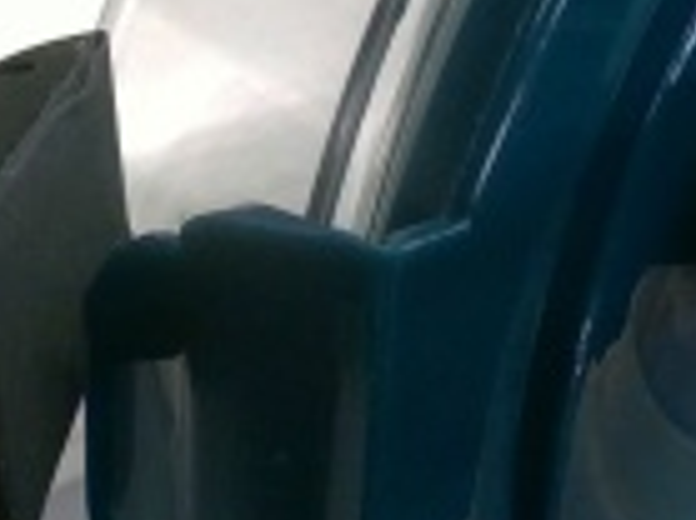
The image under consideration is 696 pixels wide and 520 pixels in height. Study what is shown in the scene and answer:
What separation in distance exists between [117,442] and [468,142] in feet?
0.168

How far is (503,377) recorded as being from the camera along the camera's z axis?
0.091m

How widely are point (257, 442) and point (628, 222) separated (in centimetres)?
3.7

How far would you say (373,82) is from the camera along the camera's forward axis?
88 millimetres

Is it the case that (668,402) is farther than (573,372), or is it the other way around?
(668,402)

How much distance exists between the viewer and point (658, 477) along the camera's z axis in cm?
12.7

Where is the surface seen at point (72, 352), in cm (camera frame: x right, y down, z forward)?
(-2.3, 0.8, 9.3)

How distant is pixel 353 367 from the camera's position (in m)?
0.076

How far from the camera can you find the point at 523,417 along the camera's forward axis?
97 millimetres

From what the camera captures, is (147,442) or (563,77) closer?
(563,77)

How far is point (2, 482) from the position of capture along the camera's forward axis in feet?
0.263

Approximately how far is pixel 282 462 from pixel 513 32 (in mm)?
36

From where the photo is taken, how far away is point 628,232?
0.095 m

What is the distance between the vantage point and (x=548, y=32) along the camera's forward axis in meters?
0.080

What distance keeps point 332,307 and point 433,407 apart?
0.015 meters

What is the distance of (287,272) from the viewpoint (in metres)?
0.076

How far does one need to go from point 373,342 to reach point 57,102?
3.6 centimetres

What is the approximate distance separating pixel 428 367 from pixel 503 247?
1.1 centimetres

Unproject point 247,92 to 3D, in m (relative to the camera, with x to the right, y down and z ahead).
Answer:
(-0.011, -0.019, 0.119)

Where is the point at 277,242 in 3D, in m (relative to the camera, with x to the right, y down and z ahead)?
(-0.005, -0.001, 0.076)

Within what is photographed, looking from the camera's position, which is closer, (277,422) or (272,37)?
(277,422)
